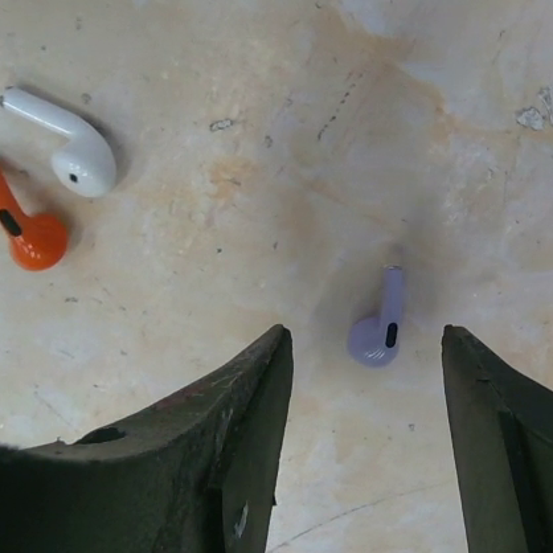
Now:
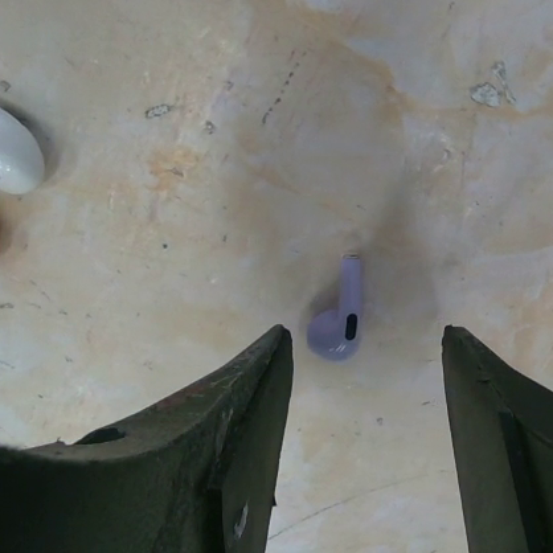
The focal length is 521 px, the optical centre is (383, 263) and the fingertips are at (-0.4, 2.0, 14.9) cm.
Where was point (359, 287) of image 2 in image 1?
[400, 297]
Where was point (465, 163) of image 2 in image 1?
[507, 182]
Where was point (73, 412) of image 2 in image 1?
[124, 402]
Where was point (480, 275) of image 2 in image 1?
[517, 291]
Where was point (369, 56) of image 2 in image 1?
[422, 79]
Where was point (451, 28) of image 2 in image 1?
[501, 54]
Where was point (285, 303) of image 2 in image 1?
[327, 309]
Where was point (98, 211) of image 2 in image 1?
[161, 215]
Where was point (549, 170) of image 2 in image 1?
out of view
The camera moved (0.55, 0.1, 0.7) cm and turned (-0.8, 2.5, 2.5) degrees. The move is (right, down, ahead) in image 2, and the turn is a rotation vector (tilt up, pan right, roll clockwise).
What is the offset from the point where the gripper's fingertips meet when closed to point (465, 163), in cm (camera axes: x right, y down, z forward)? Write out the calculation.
Match in image 1: (507, 182)
Lens distortion: small
With the camera's turn undone = (507, 182) rotated by (0.8, -2.5, -2.5) degrees = (480, 171)
Disparity in x = 480 - 465 = 15 px
Pixels from centre = 480 - 383 = 97 px
Depth = (focal length * move right - pixels from centre * move ahead) / disparity = (521 * 0.55 - 97 * 0.7) / 15 = (286.55 - 67.9) / 15 = 218.65 / 15 = 14.6 cm
Right of the camera = (x - centre x) * depth / focal length = (465 - 383) * 14.6 / 521 = 2.3 cm
Down from the camera = (y - centre y) * depth / focal length = (163 - 263) * 14.6 / 521 = -2.8 cm
Offset = (right, down, depth) - fingertips = (2.3, -2.8, 14.6) - (-0.4, 2.0, 14.9) = (2.7, -4.8, -0.3) cm
Would the fingertips close on that exact spot? no
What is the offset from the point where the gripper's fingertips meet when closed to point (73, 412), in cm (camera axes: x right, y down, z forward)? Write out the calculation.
Match in image 1: (124, 402)
Lens distortion: small
With the camera's turn undone = (124, 402) rotated by (0.8, -2.5, -2.5) degrees = (102, 409)
Disparity in x = 102 - 73 = 29 px
Pixels from centre = 102 - 383 = -281 px
Depth = (focal length * move right - pixels from centre * move ahead) / disparity = (521 * 0.55 - (-281) * 0.7) / 29 = (286.55 - (-196.7)) / 29 = 483.25 / 29 = 16.7 cm
Right of the camera: about -10.1 cm
Down from the camera: about 4.8 cm
Offset = (right, down, depth) - fingertips = (-10.1, 4.8, 16.7) - (-0.4, 2.0, 14.9) = (-9.7, 2.8, 1.8) cm
Would the fingertips close on that exact spot? no
